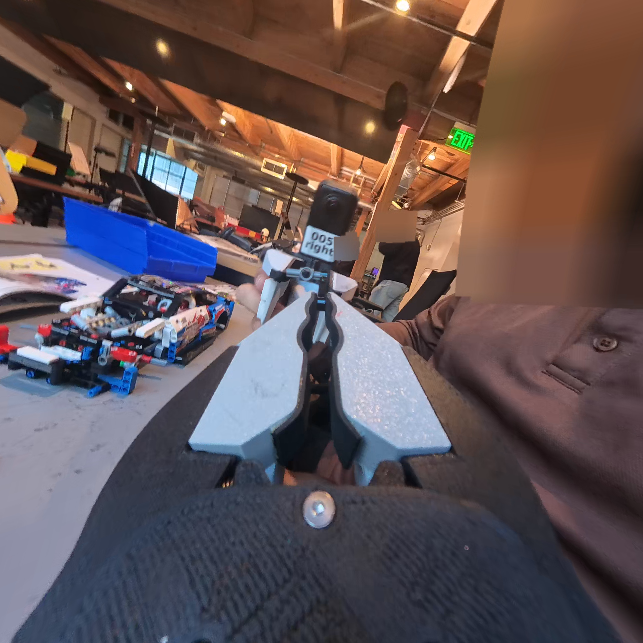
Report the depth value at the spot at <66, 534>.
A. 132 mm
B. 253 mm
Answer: A. 132 mm
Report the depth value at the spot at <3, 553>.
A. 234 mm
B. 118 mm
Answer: B. 118 mm
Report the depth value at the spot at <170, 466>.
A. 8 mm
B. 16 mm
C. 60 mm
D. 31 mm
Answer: C. 60 mm
